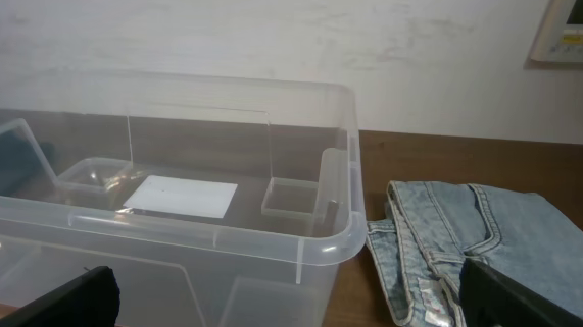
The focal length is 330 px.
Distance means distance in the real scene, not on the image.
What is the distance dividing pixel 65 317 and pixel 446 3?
601 mm

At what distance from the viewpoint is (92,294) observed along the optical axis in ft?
0.257

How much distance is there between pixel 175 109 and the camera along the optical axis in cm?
42.0

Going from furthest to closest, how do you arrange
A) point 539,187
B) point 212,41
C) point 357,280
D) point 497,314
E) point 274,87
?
point 212,41 > point 539,187 > point 274,87 > point 357,280 > point 497,314

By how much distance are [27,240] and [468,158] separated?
22.56 inches

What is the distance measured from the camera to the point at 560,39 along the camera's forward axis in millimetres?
525

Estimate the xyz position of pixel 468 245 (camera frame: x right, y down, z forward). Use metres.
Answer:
(0.167, 0.078, 0.319)

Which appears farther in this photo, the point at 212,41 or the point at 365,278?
the point at 212,41

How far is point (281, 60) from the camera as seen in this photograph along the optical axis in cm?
57.2

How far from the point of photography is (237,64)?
1.902 ft

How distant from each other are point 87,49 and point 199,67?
21.0cm

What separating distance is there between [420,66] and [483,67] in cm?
10.2

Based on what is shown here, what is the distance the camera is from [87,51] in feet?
1.907

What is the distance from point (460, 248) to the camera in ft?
1.034

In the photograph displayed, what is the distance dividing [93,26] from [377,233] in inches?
22.79

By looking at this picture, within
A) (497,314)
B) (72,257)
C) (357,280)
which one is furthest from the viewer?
(357,280)

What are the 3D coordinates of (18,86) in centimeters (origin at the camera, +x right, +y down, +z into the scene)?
(-54.0, -15.4, 62.2)

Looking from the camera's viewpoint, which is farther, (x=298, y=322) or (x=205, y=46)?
(x=205, y=46)

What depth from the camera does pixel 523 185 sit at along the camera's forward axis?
0.483 metres

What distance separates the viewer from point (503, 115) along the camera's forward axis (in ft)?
1.963

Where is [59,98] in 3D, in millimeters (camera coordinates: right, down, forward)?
(-311, -88, 425)

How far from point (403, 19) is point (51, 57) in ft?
2.058

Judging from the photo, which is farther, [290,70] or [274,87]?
[290,70]
